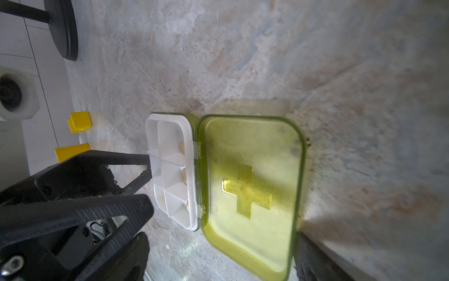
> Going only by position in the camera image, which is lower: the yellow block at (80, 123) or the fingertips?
The fingertips
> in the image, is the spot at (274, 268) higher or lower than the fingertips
Lower
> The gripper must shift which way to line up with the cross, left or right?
Right
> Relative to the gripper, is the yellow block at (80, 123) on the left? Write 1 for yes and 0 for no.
1
